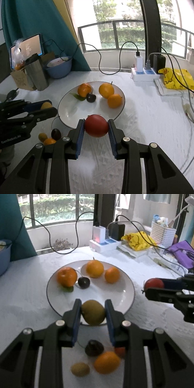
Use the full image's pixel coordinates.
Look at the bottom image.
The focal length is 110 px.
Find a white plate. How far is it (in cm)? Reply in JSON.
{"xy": [126, 292], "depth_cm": 21.8}
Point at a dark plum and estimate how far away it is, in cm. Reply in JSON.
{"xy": [83, 282], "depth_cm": 22.3}
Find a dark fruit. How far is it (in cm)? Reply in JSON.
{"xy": [94, 348], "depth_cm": 12.7}
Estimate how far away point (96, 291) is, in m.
0.233
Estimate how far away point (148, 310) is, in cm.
20.2
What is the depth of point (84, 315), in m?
0.104
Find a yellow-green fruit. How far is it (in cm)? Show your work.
Location: (93, 312)
Endpoints: (84, 319), (102, 305)
Apparent size = sqrt((102 - 84)^2 + (319 - 305)^2) = 23 px
Physical size: about 2.3 cm
Distance = focal length * physical size / apparent size = 110 * 2.3 / 23 = 11.0 cm
